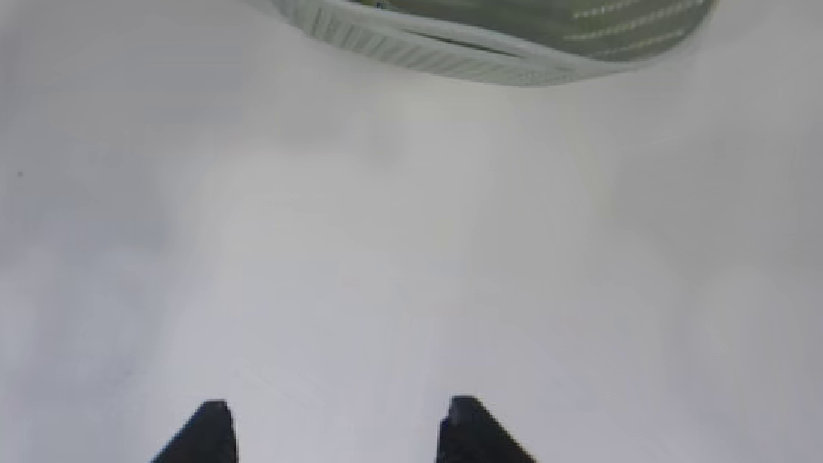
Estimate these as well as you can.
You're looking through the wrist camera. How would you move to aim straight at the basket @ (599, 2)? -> Right 11.3 cm; up 4.5 cm.
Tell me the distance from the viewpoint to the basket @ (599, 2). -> Approximately 30.7 cm.
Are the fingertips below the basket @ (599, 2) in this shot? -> Yes.
